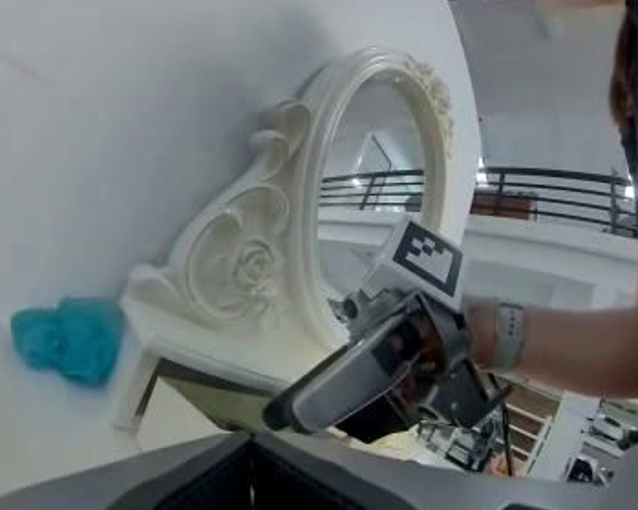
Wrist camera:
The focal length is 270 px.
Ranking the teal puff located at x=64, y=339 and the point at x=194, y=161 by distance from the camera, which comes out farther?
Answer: point at x=194, y=161
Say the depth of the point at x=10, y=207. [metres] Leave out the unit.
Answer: 0.163
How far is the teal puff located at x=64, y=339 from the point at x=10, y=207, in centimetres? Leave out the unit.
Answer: 14.5
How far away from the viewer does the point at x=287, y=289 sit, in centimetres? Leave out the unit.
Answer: 40.0
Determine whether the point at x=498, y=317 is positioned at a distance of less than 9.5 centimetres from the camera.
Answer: No.
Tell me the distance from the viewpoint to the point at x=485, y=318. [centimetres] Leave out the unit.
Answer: 22.7
